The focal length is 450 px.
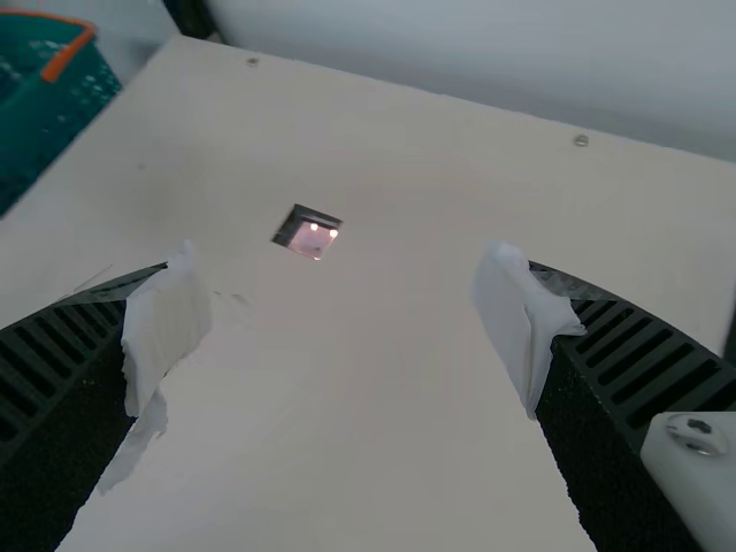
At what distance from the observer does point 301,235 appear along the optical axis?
47.0 centimetres

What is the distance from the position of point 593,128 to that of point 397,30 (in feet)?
0.811

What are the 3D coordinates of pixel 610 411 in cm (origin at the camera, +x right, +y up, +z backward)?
(3.6, -2.0, -6.8)

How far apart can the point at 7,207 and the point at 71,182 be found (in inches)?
4.35

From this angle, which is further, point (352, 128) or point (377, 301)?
point (352, 128)

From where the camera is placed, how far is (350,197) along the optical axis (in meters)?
0.480

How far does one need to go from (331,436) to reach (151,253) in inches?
11.32

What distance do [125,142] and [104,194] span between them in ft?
0.272

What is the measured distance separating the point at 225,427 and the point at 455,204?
0.301 metres

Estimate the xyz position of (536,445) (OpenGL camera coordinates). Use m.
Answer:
(0.130, -0.132, -0.348)

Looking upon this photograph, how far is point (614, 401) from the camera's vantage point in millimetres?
69

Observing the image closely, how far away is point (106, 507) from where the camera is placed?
1.260 feet

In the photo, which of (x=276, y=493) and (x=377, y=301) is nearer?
(x=276, y=493)

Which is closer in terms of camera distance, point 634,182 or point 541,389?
point 541,389

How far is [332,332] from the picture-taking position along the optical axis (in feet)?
1.372

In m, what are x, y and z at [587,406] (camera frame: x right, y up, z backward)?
(0.035, -0.021, -0.073)

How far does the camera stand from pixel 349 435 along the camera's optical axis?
376mm

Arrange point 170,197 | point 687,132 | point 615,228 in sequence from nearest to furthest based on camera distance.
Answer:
1. point 615,228
2. point 687,132
3. point 170,197

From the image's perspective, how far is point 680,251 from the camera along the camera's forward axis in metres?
0.391

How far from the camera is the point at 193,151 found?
0.552m

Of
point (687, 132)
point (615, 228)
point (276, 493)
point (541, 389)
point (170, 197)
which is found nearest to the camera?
point (541, 389)

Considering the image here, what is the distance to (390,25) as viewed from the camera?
0.512 meters

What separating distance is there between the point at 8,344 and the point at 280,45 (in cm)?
64.3
